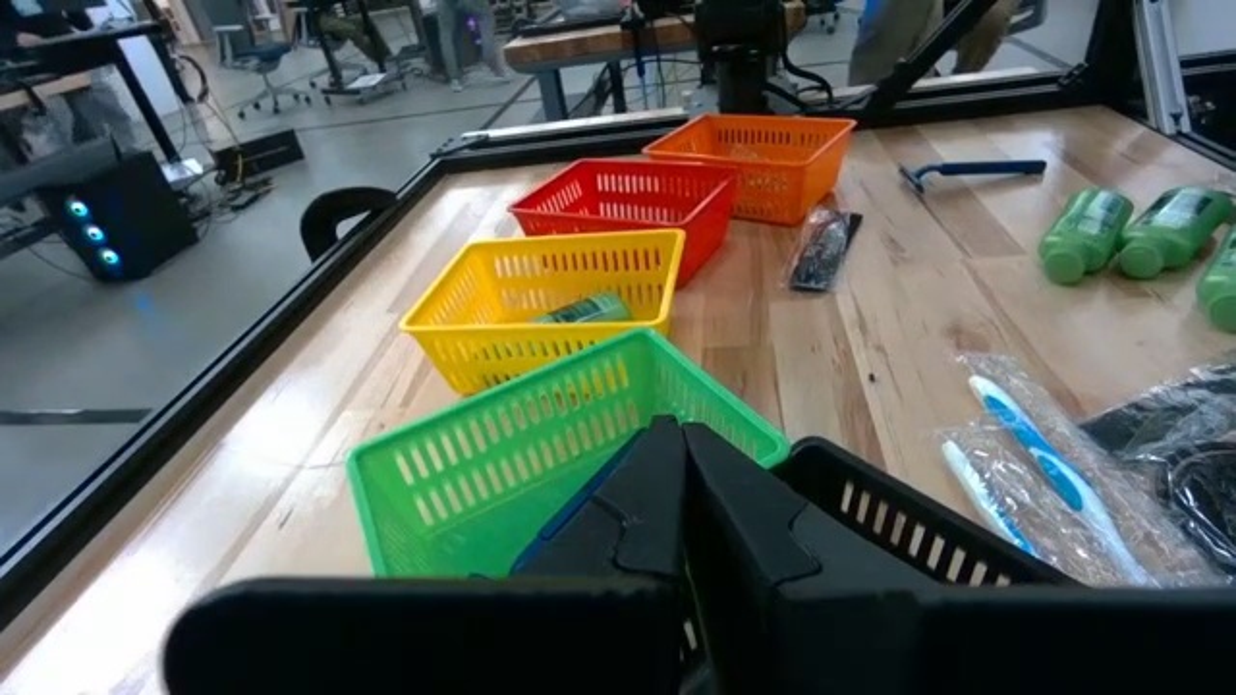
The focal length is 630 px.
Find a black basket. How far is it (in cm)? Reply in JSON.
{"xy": [955, 551], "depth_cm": 21.1}
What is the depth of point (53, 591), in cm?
32.9
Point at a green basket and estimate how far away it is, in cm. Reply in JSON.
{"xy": [466, 479], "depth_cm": 32.6}
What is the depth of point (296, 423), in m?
0.426
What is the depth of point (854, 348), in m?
0.401
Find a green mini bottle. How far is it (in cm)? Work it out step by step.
Location: (1078, 242)
Opposite edges: (1059, 218), (1111, 255)
Size in pixels = √((1111 − 1059)² + (255 − 218)²) = 64 px
Actual size ≈ 4.1 cm
Distance = focal length × actual size ÷ size in pixels = 630 × 4.1 ÷ 64 = 40.4 cm
